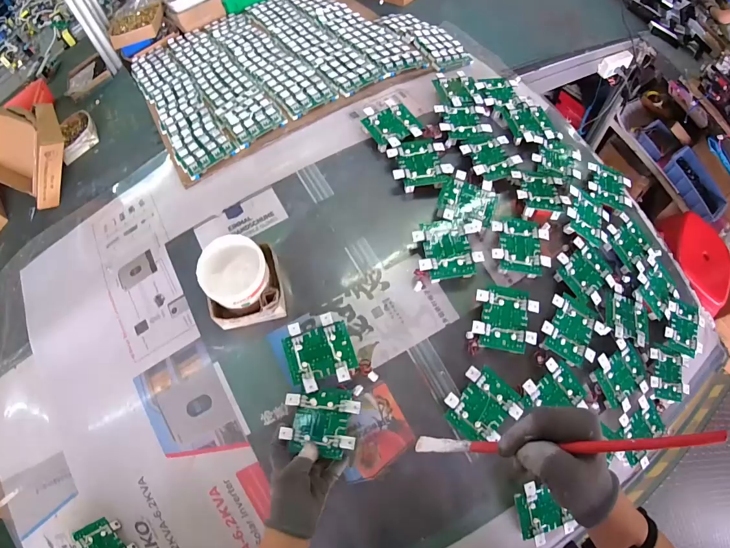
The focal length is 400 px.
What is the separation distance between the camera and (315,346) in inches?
21.52

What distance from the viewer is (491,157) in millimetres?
660

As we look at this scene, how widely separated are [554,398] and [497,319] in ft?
0.485

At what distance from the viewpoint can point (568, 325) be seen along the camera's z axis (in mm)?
559

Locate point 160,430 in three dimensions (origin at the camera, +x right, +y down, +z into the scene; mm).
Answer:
(-314, 244, 527)

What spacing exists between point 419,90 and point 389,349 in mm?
526

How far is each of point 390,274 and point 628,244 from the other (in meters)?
0.441

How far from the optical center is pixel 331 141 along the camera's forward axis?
0.707 meters

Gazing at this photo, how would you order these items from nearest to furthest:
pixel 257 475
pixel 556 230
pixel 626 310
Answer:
pixel 257 475 → pixel 626 310 → pixel 556 230

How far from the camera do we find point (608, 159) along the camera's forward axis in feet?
4.653

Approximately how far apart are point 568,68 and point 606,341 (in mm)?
759

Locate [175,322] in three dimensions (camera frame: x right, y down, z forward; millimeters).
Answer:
(-305, 76, 591)

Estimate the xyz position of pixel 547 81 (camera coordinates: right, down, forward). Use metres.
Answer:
(0.467, -0.477, 0.839)

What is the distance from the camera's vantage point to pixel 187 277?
2.015ft

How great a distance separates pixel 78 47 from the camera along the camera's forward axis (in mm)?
1022

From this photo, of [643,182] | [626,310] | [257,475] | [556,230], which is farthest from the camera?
[643,182]

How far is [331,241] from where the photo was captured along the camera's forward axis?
0.642 meters

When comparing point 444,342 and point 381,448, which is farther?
point 444,342

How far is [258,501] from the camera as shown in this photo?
1.602 ft

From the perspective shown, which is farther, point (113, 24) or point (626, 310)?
point (113, 24)

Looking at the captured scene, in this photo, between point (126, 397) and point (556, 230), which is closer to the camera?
point (126, 397)

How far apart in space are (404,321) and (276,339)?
0.632 feet

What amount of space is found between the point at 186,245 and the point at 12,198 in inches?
24.32
